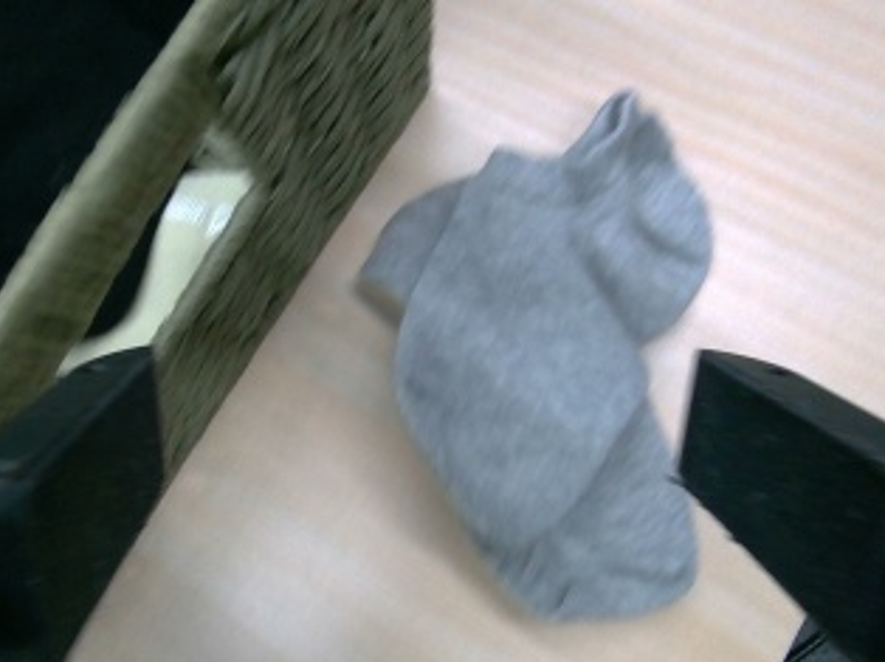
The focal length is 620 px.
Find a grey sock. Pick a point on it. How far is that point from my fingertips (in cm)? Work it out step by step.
Where the fingertips would meet: at (413, 373), depth ≈ 11.2 cm
Grey sock: at (542, 260), depth ≈ 20.8 cm
Ahead = object depth - fingertip depth = 20.8 - 11.2 = 9.6 cm
Right of the fingertips ≈ 5.1 cm
Down from the fingertips ≈ -3.3 cm
Distance = √(ahead² + right² + down²) = √(9.6² + 5.1² + (-3.3)²) = 11.4 cm
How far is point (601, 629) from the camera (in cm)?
18.9
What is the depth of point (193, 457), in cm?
21.0
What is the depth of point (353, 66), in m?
0.161
